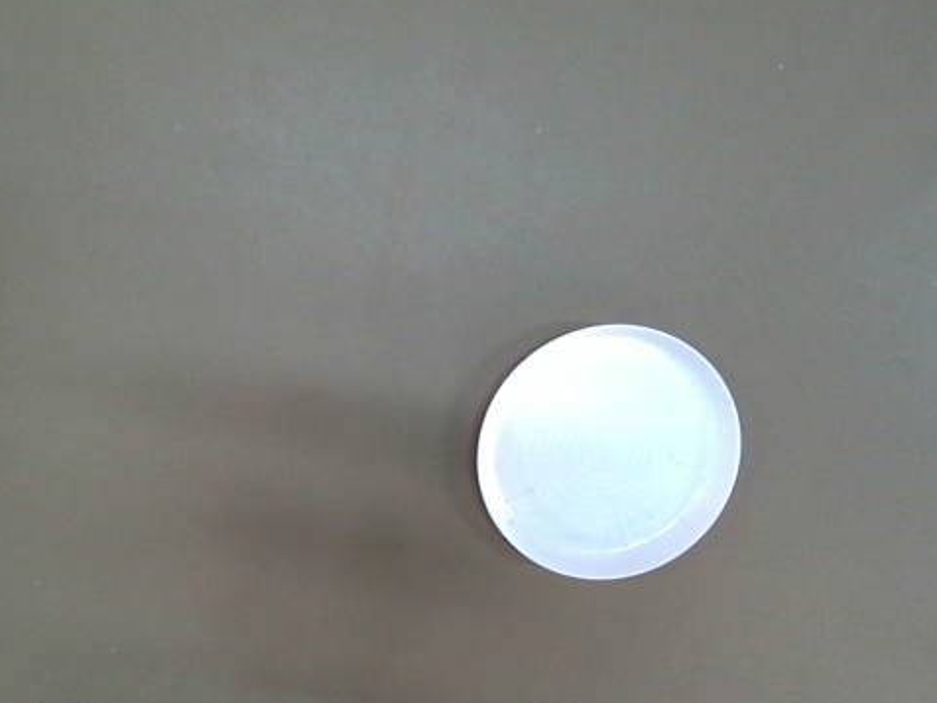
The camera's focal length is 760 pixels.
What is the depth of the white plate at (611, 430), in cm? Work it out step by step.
Physical size ≈ 18.6 cm
Edge pixels: (479, 451), (739, 451)
Size in the image = 739 - 479 = 260 px
Distance = focal length · physical size / size in the image = 760 · 18.6 / 260 = 54.4 cm
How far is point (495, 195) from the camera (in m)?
0.512
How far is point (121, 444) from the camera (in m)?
0.555
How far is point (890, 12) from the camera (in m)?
0.481
